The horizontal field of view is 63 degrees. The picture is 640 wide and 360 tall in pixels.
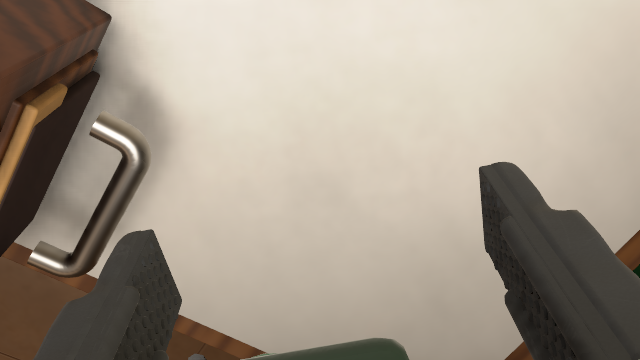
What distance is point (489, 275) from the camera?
41.7 cm

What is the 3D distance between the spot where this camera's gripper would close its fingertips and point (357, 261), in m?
0.26

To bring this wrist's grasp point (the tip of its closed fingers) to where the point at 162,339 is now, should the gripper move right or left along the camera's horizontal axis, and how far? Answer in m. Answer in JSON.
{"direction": "left", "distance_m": 0.044}

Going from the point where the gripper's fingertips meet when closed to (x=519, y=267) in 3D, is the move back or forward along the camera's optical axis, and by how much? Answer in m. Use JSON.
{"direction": "back", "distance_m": 0.035}

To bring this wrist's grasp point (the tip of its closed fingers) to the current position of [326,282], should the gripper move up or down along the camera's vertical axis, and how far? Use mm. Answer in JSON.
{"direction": "down", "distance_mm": 64}

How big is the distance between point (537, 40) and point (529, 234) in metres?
0.26

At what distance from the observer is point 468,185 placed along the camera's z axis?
38.0 cm

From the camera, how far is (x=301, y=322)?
1.416ft

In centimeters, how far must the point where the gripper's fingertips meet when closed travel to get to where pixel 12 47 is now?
16.2

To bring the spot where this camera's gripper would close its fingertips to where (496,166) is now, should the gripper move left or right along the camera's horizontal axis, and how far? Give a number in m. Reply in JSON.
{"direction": "right", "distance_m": 0.048}

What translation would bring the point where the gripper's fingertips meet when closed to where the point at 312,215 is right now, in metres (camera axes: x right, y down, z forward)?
(-0.006, 0.009, 0.229)

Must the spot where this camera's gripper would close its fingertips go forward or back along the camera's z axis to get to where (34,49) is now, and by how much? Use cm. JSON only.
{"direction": "forward", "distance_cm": 7.3}

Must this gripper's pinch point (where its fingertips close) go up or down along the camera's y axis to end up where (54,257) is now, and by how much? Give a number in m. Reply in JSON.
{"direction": "down", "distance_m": 0.031}

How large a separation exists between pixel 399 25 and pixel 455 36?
0.120ft

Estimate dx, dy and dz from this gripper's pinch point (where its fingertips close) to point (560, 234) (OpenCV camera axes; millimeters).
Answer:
(51, -6, -46)

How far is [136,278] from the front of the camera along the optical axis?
136 mm

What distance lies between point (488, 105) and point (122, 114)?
244 millimetres

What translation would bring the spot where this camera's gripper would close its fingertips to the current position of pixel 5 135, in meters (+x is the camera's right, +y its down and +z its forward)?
(-0.140, -0.037, 0.076)

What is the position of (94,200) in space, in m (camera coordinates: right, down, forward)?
(-0.161, 0.015, 0.374)

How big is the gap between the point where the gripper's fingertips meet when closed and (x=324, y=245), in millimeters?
244
